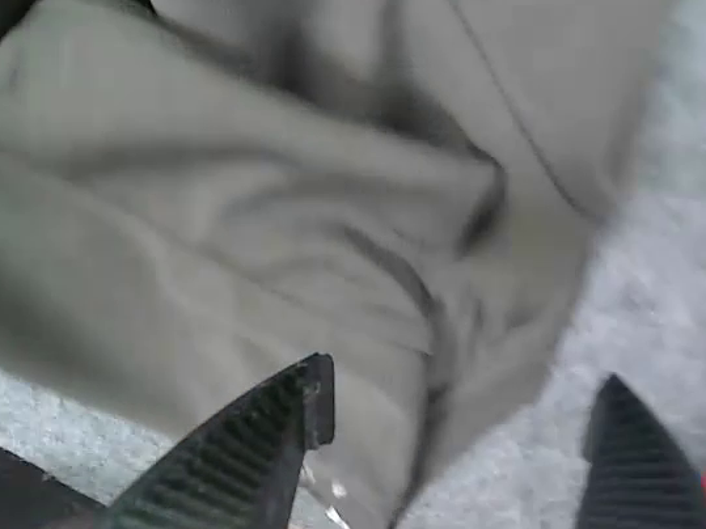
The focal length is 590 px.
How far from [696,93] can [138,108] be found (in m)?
0.148

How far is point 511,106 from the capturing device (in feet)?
0.521

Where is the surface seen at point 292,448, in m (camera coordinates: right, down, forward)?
(-0.011, 0.034, 0.109)

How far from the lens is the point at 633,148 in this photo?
0.535 ft

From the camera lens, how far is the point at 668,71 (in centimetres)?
15.2

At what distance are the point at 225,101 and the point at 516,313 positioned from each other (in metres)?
0.112

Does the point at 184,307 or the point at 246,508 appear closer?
the point at 246,508

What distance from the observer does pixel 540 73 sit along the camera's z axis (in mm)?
154

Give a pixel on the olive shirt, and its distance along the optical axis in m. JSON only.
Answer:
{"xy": [273, 199], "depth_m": 0.178}

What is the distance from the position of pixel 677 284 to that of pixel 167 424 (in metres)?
0.193

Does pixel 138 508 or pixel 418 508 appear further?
pixel 418 508

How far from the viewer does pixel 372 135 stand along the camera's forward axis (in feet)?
0.541

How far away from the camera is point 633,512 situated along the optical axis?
85 mm

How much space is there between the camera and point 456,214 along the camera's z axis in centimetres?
17.7

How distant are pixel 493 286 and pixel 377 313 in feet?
0.128

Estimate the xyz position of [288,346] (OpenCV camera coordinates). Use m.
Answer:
(-0.023, 0.029, 0.211)

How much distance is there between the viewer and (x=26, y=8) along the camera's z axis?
0.512ft

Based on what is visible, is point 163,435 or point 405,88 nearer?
point 405,88
